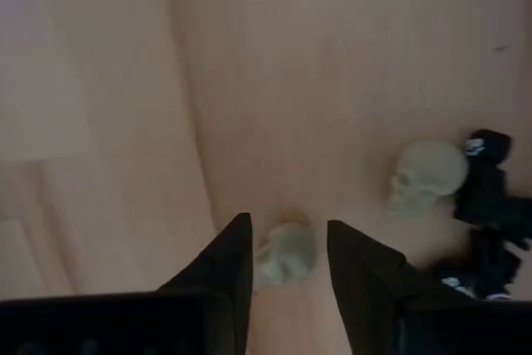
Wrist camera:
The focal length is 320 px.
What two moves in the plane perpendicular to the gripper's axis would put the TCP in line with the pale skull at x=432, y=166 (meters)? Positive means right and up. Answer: (+0.045, +0.022)
